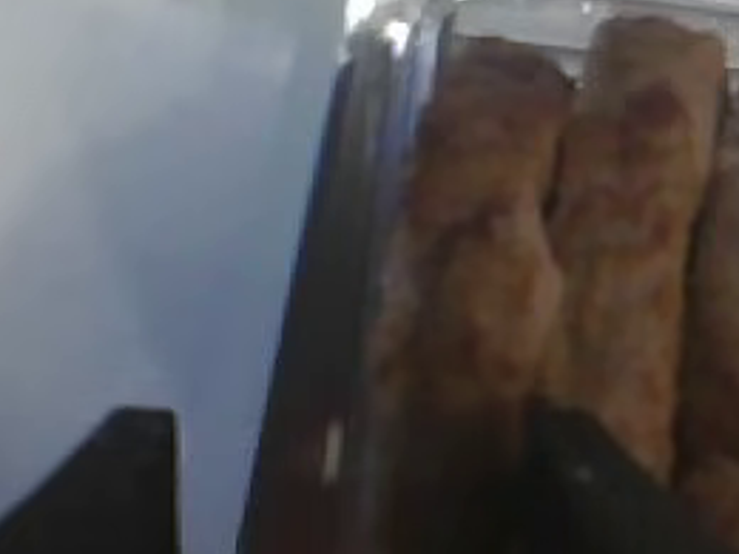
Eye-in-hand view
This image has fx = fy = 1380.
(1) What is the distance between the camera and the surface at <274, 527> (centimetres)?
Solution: The depth is 17.4 cm.
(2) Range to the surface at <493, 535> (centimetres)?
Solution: Estimated at 12.8 cm.
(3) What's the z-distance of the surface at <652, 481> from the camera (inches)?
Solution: It's about 4.1 in away.
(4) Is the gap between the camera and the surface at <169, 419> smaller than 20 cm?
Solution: yes
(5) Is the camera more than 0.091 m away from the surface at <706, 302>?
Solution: yes
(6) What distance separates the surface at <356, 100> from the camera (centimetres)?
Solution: The camera is 16.9 cm from the surface at <356, 100>.
